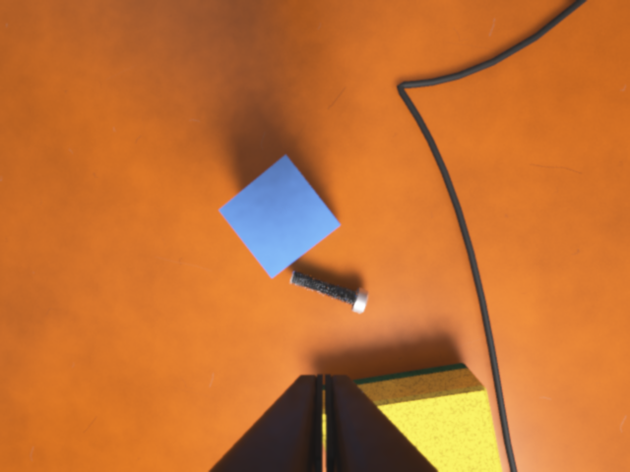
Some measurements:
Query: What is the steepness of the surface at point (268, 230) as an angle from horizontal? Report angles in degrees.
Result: 0
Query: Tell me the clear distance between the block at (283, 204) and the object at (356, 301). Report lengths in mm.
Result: 5
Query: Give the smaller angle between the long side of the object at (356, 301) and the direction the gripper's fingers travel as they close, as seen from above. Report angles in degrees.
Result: 19
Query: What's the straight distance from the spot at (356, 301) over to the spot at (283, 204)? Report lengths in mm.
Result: 77
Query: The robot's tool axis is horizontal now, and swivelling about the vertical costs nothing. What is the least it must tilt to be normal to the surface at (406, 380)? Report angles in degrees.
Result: 2
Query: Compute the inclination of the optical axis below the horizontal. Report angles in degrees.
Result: 84
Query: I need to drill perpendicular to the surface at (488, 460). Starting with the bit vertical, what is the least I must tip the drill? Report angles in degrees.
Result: 0
